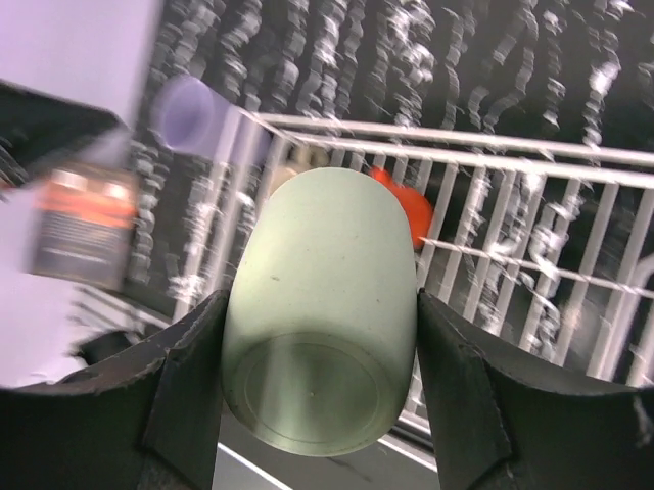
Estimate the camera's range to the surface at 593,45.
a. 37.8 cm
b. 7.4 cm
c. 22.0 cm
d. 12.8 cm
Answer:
a.
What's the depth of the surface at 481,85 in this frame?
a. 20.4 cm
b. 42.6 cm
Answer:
b.
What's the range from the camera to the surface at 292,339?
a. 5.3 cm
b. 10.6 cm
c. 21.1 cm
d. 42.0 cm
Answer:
b.
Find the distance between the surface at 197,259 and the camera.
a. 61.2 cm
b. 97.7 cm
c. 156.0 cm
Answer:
a.
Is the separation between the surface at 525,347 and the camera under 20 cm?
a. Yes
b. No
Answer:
b.
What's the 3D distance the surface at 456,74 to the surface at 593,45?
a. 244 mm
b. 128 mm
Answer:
b.
